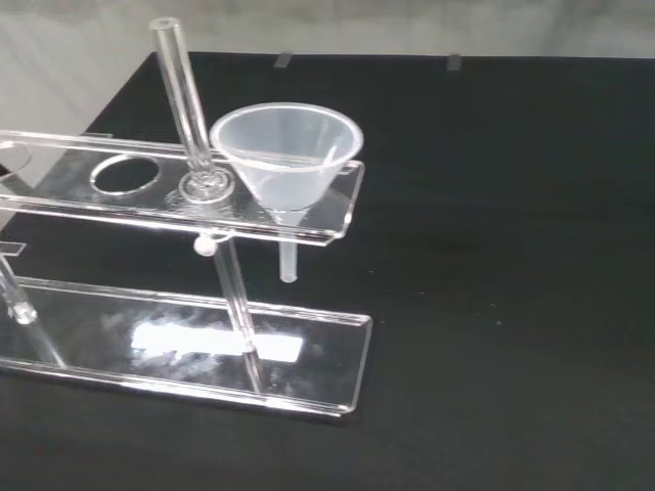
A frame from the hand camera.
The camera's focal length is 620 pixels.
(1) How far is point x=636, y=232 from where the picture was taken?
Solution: 0.604m.
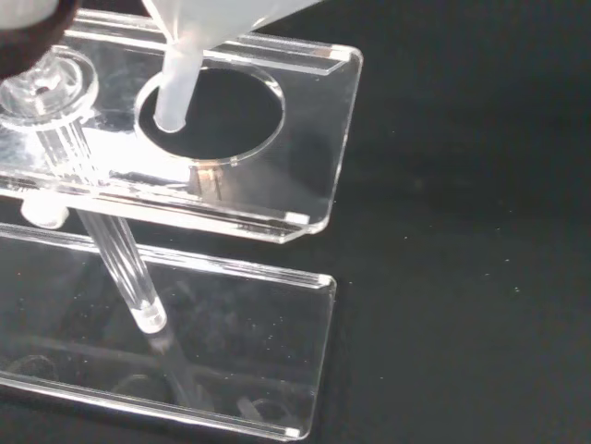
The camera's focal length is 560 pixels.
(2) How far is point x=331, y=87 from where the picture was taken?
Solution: 0.179m.
